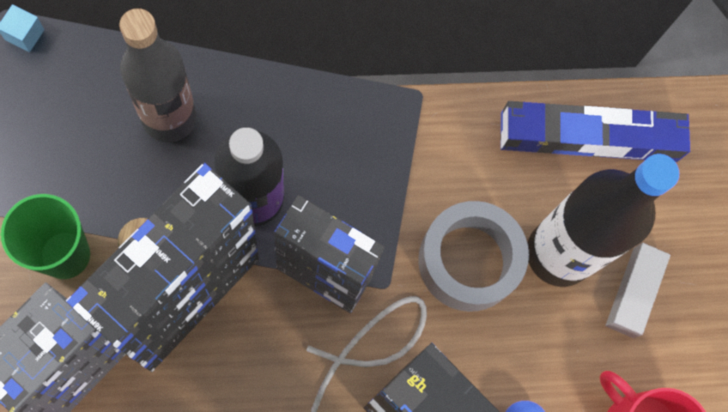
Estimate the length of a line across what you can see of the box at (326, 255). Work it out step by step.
True size ≈ 9.9 cm
Endpoints: (278, 226), (369, 281)
Size in the image = √((369 − 278)² + (281 − 226)²) = 106 px
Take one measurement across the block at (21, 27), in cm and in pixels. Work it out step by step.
True size ≈ 3.7 cm
Endpoints: (13, 44), (28, 13)
Size in the image = √((28 − 13)² + (44 − 13)²) = 34 px
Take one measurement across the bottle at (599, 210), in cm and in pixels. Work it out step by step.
True size ≈ 7.3 cm
Endpoints: (581, 183), (626, 251)
Size in the image = √((626 − 581)² + (251 − 183)²) = 82 px
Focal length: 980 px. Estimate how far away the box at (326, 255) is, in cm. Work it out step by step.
Distance = focal length × true size / size in the image = 980 × 9.9 / 106 = 91.5 cm
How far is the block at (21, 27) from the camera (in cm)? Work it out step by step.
Distance = focal length × true size / size in the image = 980 × 3.7 / 34 = 106.6 cm
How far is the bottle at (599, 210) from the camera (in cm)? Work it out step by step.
Distance = focal length × true size / size in the image = 980 × 7.3 / 82 = 87.2 cm
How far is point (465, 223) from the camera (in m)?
1.05
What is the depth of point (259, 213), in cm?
100.1
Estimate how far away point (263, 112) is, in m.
1.08
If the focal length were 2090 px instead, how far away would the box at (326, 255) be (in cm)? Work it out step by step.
Distance = focal length × true size / size in the image = 2090 × 9.9 / 106 = 195.2 cm
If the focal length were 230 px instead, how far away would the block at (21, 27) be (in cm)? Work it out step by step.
Distance = focal length × true size / size in the image = 230 × 3.7 / 34 = 25.0 cm
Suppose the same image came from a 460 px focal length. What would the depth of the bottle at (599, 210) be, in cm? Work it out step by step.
Distance = focal length × true size / size in the image = 460 × 7.3 / 82 = 41.0 cm
